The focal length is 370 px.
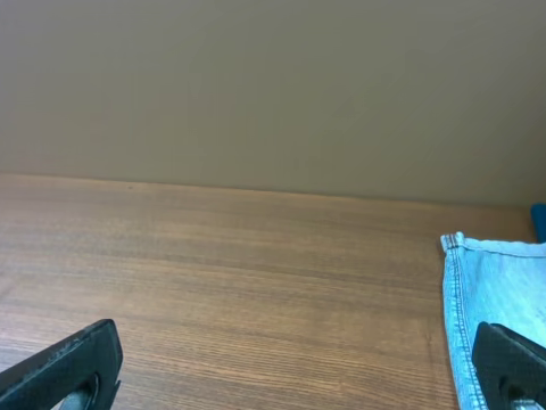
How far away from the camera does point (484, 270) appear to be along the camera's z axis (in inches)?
16.48

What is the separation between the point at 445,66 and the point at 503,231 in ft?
0.821

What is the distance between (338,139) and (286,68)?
13.4 centimetres

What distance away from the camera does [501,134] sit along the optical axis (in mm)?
522

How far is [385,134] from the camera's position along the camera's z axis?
1.839 ft

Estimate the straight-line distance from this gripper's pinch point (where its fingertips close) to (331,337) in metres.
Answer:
0.267

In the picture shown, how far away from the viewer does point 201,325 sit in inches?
14.30

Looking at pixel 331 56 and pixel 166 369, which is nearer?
pixel 166 369

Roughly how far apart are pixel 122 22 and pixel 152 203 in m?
0.277

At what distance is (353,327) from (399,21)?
402mm

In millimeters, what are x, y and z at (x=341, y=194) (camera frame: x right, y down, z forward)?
(119, -19, 624)

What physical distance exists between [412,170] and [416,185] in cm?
2.8

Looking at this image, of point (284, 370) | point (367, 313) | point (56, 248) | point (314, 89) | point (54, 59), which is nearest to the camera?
point (284, 370)

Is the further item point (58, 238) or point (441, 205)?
point (441, 205)

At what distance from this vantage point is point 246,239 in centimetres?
50.5

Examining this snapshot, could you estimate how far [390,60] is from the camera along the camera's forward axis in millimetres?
510

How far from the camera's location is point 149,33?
0.569 metres

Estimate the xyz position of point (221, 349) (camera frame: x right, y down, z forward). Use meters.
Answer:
(-0.045, 0.129, 0.336)

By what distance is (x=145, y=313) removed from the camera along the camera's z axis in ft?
1.253

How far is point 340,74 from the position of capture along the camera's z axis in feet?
1.754

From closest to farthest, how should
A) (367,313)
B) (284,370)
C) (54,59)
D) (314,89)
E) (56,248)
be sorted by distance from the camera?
(284,370) < (367,313) < (56,248) < (314,89) < (54,59)

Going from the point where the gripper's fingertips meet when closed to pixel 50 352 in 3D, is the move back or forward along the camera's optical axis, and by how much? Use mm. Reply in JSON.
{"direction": "back", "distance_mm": 18}

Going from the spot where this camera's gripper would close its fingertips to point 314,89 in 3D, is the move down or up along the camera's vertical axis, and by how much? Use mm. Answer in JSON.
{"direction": "up", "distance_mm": 209}

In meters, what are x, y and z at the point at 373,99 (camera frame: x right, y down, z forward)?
(0.152, -0.158, 0.540)

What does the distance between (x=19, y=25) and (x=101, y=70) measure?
0.137 m

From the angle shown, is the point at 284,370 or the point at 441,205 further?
the point at 441,205

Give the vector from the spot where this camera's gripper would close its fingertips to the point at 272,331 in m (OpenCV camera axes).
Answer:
(-0.008, 0.086, 0.257)
